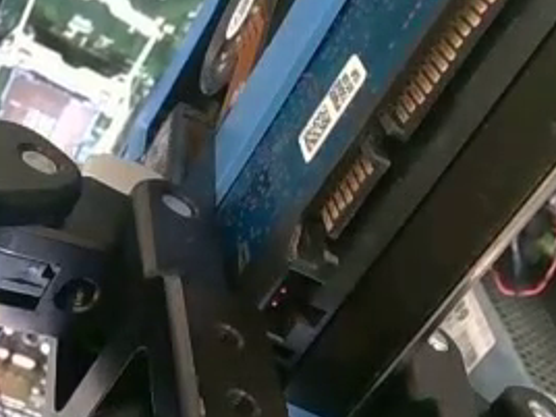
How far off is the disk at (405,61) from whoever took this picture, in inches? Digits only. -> 3.9
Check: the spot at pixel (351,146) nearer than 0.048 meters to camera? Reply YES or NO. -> NO
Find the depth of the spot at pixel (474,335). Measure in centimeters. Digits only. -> 43.2
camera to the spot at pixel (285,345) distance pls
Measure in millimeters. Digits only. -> 112
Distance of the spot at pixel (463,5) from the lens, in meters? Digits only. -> 0.095
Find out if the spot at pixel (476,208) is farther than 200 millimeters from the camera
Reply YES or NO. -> NO
